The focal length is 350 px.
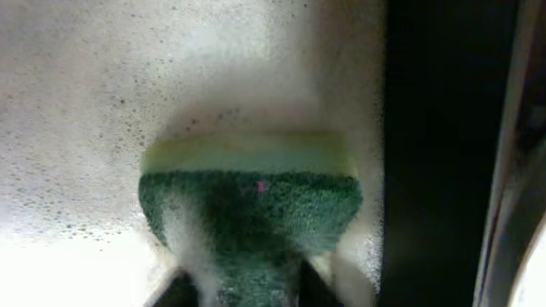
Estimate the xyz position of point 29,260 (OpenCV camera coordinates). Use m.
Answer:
(-0.081, 0.036, 0.110)

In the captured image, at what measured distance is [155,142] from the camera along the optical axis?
0.102 meters

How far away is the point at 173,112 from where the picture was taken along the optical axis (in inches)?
3.95

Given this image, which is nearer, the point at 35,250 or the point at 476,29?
the point at 476,29

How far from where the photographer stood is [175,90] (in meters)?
0.099

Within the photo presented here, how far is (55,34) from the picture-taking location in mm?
92

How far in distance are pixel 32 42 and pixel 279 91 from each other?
0.231 feet

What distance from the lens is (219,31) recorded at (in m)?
0.095

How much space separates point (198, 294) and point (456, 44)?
8.4 centimetres

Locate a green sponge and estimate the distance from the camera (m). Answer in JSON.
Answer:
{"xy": [250, 206], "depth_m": 0.083}

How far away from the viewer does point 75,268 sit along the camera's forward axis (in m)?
0.112

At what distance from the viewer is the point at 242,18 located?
3.73 inches

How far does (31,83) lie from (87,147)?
0.077 ft

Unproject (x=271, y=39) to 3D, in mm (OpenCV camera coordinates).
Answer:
(0, -32, 97)

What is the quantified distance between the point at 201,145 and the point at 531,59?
0.097m

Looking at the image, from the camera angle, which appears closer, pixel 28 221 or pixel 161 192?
pixel 161 192

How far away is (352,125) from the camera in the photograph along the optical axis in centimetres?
10.5
